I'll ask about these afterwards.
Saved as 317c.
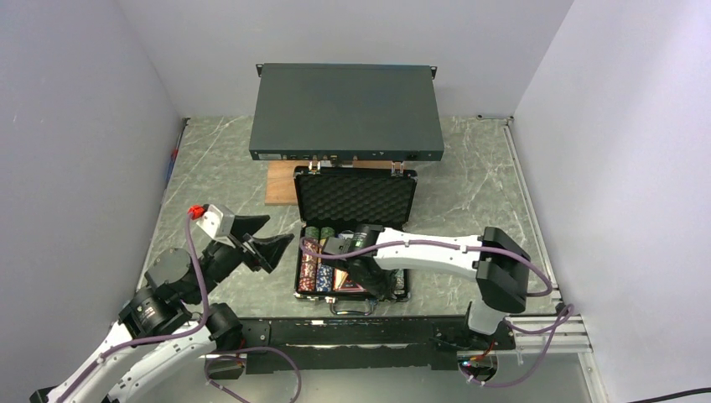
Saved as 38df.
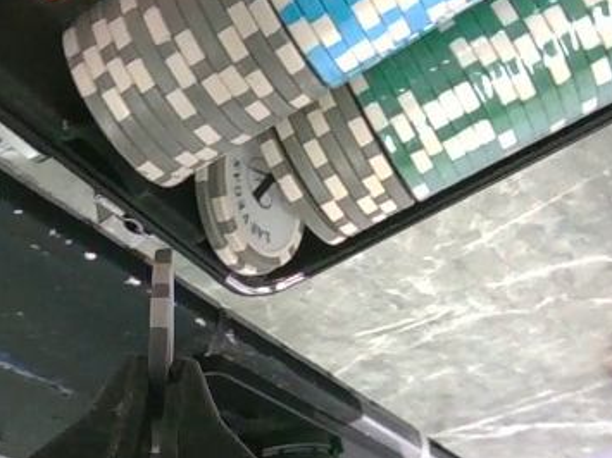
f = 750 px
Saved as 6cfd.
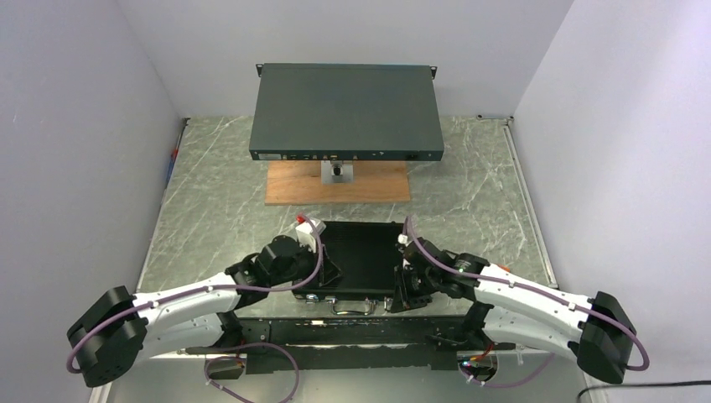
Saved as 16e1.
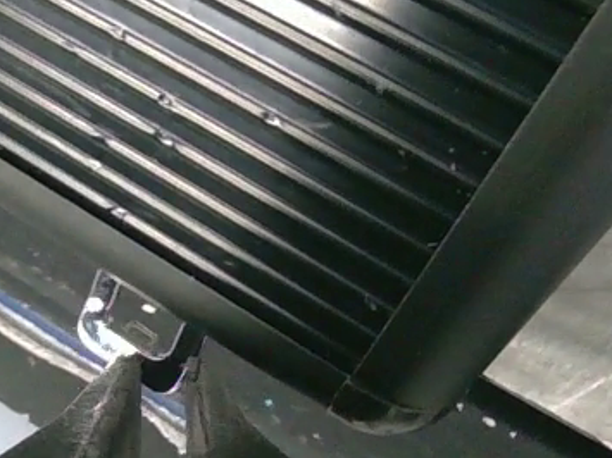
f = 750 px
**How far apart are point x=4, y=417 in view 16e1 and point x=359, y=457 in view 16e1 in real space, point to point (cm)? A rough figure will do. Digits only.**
15

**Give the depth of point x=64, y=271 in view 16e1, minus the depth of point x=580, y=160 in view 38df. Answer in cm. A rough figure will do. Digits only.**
-4

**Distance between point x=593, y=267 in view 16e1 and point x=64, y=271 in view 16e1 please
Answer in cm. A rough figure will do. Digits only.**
14

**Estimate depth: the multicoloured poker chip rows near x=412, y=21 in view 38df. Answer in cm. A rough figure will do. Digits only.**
13

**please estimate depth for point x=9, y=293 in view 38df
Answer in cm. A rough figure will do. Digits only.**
23

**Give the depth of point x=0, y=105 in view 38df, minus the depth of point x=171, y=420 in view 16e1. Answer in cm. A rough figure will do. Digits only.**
-9

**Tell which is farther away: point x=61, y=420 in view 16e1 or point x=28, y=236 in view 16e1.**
point x=28, y=236 in view 16e1

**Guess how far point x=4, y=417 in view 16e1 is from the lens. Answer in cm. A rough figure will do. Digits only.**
27

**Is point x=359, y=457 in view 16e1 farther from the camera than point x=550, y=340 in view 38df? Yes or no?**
no

